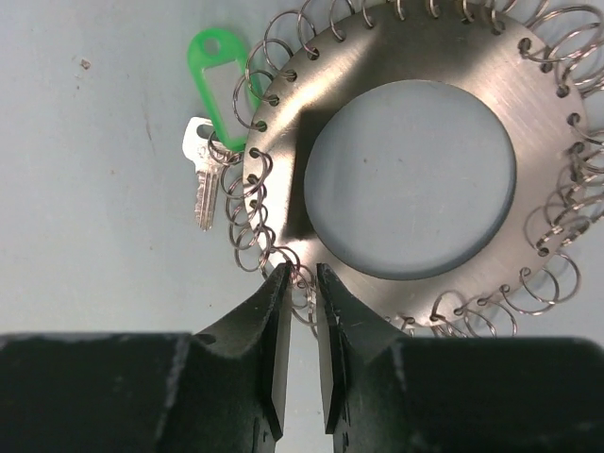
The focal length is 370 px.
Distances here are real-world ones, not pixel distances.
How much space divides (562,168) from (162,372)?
165mm

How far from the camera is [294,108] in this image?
0.149 metres

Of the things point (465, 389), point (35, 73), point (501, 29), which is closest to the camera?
point (465, 389)

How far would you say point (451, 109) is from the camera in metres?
0.143

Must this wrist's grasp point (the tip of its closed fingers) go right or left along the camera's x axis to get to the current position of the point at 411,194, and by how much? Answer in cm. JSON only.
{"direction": "right", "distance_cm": 4.6}

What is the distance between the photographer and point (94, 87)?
157mm

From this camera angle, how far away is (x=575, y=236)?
15.5cm

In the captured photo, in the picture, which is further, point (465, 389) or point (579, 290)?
point (579, 290)

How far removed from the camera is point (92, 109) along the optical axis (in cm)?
16.1

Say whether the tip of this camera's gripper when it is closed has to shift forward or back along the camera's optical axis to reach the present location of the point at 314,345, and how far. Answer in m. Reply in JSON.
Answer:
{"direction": "forward", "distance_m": 0.046}

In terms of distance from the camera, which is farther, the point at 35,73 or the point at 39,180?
the point at 39,180

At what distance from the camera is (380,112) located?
0.147 metres

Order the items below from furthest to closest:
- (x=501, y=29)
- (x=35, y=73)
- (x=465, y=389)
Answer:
(x=35, y=73)
(x=501, y=29)
(x=465, y=389)

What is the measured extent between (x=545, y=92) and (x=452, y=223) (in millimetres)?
60

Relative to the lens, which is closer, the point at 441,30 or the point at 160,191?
the point at 441,30

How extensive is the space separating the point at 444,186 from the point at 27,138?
190 mm

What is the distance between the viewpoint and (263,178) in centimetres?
16.0

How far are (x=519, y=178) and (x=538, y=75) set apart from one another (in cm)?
3.9

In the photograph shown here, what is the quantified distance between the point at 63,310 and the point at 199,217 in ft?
0.352

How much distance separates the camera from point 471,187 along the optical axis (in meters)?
0.154

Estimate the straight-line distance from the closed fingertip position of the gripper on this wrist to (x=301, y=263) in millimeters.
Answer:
27

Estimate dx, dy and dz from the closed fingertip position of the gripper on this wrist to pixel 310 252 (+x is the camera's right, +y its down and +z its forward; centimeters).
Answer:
(0.3, -0.6, 2.4)

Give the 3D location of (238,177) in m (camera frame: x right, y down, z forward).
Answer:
(-0.030, -0.023, 0.165)

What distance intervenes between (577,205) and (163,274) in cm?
19.2

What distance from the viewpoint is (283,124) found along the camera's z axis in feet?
0.499

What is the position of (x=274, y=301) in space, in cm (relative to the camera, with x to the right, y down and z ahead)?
(-0.9, 2.0, 10.2)

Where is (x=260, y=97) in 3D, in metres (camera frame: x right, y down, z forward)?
(-0.019, -0.053, 0.148)
